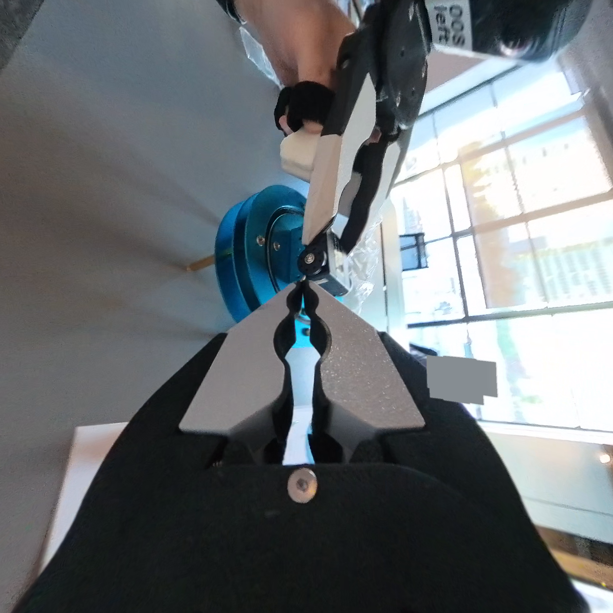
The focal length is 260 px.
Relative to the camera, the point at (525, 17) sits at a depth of 13.0 cm.
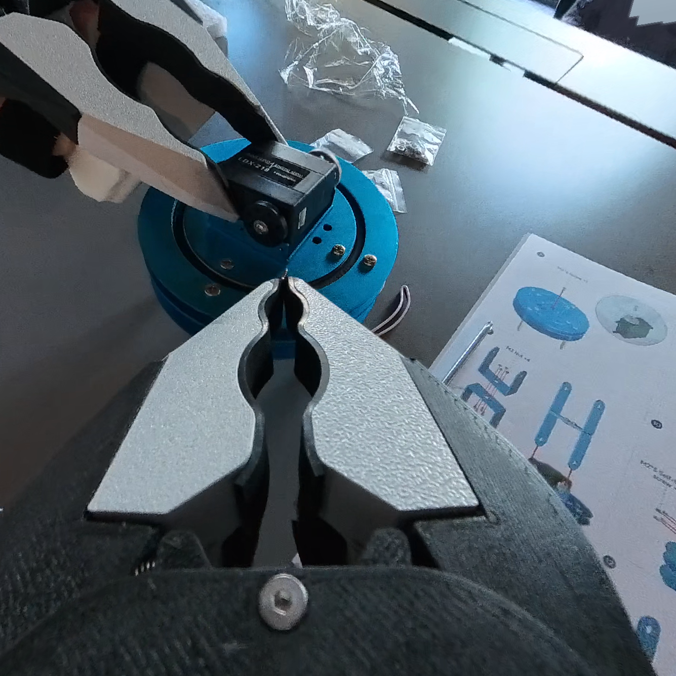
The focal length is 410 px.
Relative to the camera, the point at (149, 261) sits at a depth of 16.1 cm.
